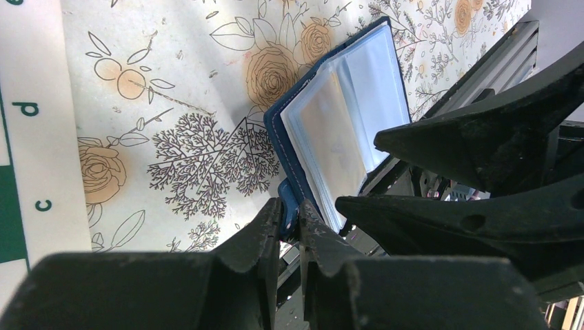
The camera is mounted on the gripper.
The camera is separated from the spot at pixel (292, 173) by 6 inches.
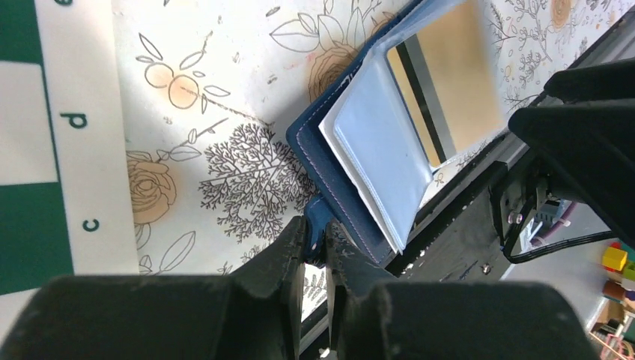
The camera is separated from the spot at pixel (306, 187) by 7 inches.
